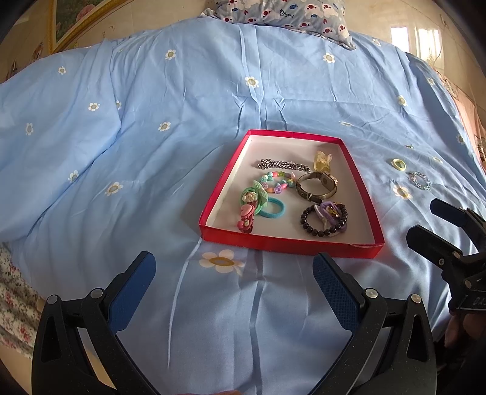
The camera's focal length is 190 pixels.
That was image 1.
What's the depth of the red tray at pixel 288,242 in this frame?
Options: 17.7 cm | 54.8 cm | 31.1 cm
17.7 cm
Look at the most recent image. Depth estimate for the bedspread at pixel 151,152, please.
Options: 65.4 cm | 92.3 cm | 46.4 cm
46.4 cm
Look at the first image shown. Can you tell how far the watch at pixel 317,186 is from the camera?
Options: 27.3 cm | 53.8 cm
27.3 cm
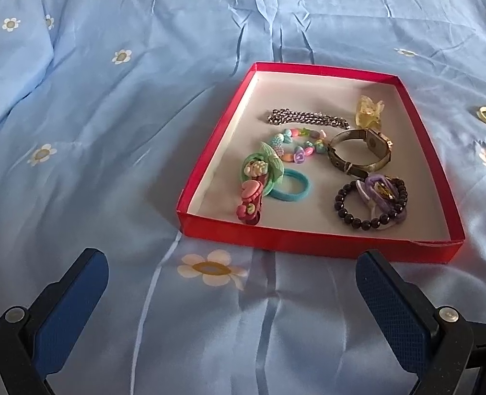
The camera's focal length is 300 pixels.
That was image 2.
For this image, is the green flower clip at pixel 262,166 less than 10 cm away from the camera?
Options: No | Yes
No
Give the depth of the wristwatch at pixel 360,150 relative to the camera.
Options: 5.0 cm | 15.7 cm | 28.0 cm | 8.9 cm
28.0 cm
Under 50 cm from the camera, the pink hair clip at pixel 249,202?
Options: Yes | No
Yes
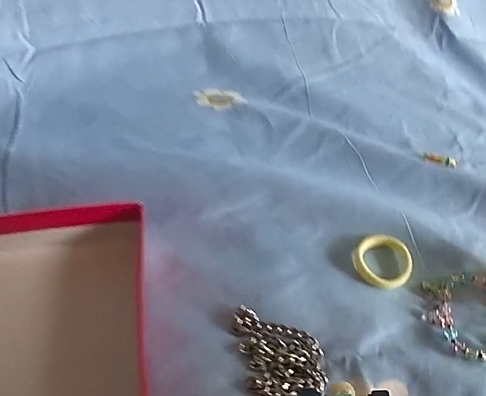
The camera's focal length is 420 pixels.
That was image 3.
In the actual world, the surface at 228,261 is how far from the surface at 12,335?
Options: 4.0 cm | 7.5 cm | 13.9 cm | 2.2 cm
13.9 cm
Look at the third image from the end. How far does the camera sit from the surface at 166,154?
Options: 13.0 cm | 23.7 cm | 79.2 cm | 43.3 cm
43.3 cm
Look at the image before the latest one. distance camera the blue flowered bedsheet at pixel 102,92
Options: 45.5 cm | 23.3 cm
45.5 cm
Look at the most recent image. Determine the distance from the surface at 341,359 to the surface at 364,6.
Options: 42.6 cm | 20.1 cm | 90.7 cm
42.6 cm
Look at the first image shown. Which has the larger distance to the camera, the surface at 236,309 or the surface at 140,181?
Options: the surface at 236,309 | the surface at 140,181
the surface at 140,181
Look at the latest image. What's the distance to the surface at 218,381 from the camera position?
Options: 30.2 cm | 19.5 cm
19.5 cm
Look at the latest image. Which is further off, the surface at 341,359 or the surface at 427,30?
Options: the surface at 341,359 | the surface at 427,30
the surface at 427,30
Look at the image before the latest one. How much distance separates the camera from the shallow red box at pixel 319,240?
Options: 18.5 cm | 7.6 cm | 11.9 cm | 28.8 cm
18.5 cm
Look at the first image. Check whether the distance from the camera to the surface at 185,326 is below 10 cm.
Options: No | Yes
No
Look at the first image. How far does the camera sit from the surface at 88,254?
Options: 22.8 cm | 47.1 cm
22.8 cm
